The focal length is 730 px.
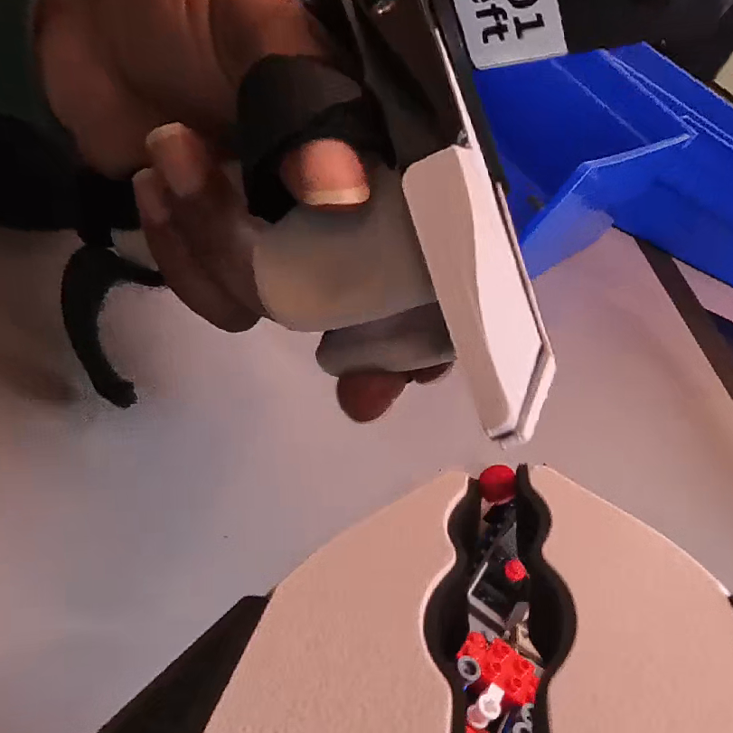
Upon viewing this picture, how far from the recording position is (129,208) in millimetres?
282

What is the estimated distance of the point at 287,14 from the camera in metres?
0.203

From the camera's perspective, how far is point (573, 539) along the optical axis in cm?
10.0

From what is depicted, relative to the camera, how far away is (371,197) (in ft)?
0.565

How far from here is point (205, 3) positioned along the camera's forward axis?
0.212 metres

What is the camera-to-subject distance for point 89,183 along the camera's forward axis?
302mm
